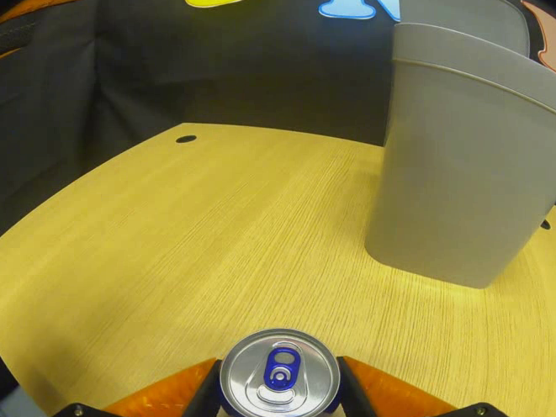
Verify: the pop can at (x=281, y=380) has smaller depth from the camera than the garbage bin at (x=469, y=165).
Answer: yep
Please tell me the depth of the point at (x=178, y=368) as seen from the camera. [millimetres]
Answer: Maybe 173mm.
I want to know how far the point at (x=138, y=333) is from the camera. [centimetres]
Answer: 19.9cm from the camera.
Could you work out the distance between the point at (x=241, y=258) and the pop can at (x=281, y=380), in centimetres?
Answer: It's about 18.9cm.
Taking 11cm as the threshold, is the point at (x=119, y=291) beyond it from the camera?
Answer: yep
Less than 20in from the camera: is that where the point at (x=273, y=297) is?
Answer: yep
